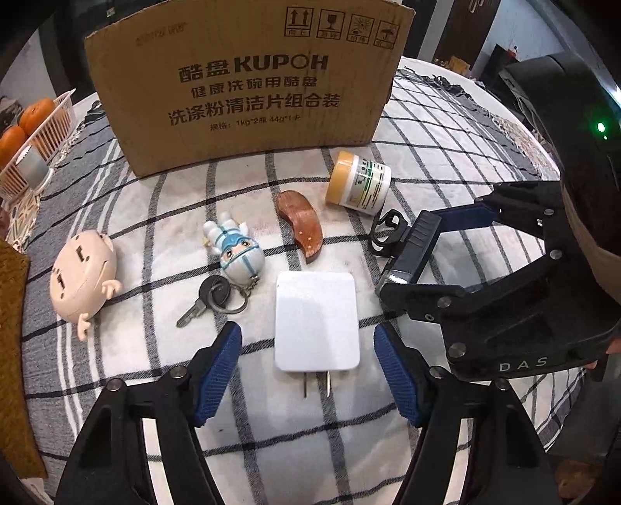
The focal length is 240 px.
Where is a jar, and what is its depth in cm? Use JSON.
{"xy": [359, 183], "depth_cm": 14.8}
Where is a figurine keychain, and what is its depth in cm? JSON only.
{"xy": [235, 249], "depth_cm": 13.0}
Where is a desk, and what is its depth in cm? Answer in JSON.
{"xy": [446, 128], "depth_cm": 27.3}
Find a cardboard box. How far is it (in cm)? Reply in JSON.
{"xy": [248, 82], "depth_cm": 12.6}
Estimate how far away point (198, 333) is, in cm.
13.1
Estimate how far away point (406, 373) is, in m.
0.075
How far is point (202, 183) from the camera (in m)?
0.178
